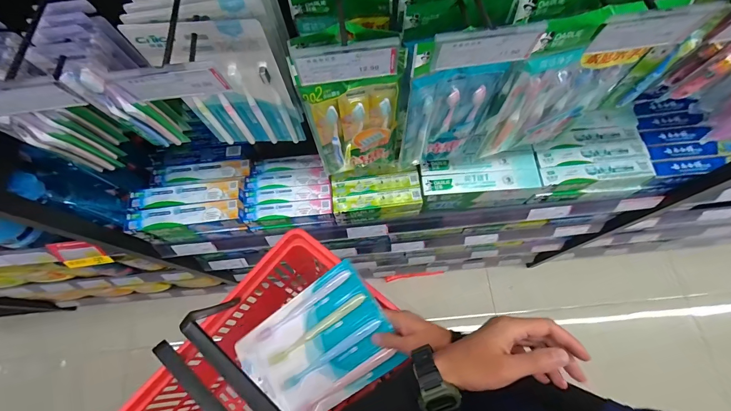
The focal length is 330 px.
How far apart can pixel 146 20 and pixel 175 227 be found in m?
0.407

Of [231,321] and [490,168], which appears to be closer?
[231,321]

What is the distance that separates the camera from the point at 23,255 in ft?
2.437

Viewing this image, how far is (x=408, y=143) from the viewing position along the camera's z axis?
1.789 feet

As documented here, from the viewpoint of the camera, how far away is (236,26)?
0.371 metres

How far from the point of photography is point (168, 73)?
31.2 centimetres

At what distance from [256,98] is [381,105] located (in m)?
0.186

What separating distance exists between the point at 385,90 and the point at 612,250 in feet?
4.610

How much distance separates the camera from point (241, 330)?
558 millimetres

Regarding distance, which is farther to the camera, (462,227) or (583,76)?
(462,227)

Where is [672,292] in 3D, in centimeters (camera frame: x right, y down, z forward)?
(127.4, 36.0, 135.8)

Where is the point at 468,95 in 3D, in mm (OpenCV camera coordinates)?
(145, -155, 462)

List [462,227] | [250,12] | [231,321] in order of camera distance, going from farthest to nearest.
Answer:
[462,227]
[231,321]
[250,12]

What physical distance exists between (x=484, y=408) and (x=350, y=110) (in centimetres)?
38.5

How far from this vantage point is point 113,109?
0.455m

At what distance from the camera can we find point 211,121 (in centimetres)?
53.6

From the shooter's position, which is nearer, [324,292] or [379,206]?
[324,292]

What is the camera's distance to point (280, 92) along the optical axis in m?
0.479

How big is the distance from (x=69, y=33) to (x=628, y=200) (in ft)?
3.375

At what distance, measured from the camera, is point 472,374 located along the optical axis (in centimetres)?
32.5

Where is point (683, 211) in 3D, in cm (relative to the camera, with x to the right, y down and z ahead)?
(89.3, 1.8, 92.1)

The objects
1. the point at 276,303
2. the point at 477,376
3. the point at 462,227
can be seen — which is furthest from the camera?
the point at 462,227

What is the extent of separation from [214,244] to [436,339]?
1.891ft
